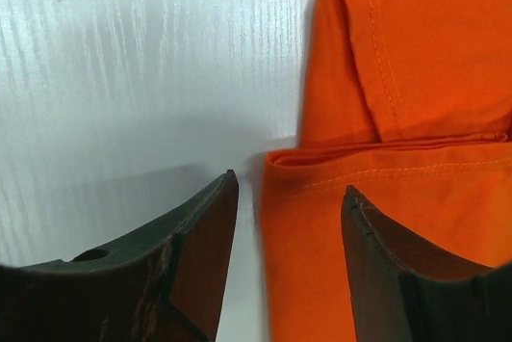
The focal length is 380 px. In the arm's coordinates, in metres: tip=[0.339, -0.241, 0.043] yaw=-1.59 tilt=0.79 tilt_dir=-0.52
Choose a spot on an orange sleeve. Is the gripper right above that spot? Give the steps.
Orange sleeve: pixel (458, 31)
Where the gripper would land: (251, 171)
Gap right in the picture ≈ 0.108 m
Gap up in the picture ≈ 0.065 m
Picture right, in the arm's axes = (cos(yaw), sin(yaw)) = (cos(-1.59), sin(-1.59)) = (-0.019, -1.000)
Picture up, in the arm's axes = (-sin(yaw), cos(yaw)) = (1.000, -0.019)
Move = gap right × picture right + gap up × picture up = 0.108 × (-0.019, -1.000) + 0.065 × (1.000, -0.019) = (0.063, -0.109) m
Goal = tip + move = (0.339, -0.241) + (0.063, -0.109) = (0.402, -0.350) m
Length of the move = √(0.063² + (-0.109)²) = 0.126 m
Lined up (within 0.02 m)? 0.126 ≥ 0.02, so no
